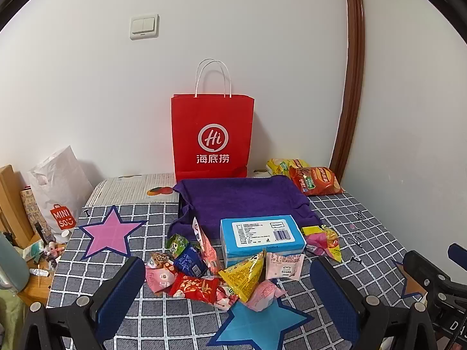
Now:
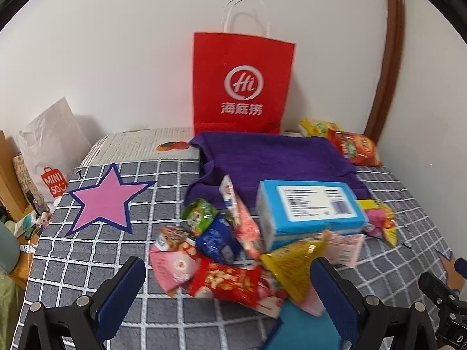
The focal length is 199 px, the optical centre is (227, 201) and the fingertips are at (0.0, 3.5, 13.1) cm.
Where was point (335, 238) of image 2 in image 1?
[277, 257]
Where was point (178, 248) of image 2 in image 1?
[162, 266]
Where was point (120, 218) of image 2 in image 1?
[122, 248]
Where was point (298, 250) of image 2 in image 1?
[242, 266]
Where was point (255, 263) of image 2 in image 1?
[214, 276]
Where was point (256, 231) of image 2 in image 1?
[215, 255]
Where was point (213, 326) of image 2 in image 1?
[186, 317]
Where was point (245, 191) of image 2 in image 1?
[212, 227]
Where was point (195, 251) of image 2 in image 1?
[174, 268]
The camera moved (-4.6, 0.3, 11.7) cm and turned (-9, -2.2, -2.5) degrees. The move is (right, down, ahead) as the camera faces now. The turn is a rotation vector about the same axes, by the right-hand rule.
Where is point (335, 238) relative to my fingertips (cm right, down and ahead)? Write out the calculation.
In image 1: (277, 257)
Lens distortion: too large to triangulate
Depth: about 23.7 cm
Right of the camera: about 14.6 cm
Down from the camera: about 5.0 cm
Offset = (right, down, depth) - fingertips = (14.6, 5.0, 23.7) - (0.0, 3.5, 13.1) = (14.6, 1.5, 10.6) cm
Would closing now pinch that exact spot? no
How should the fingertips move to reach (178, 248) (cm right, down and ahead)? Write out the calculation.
In image 1: (162, 266)
Lens distortion: too large to triangulate
Depth: about 21.2 cm
Right of the camera: about -5.5 cm
Down from the camera: about 5.2 cm
Offset = (right, down, depth) - fingertips = (-5.5, 5.2, 21.2) - (0.0, 3.5, 13.1) = (-5.5, 1.7, 8.1) cm
Would closing now pinch that exact spot? no
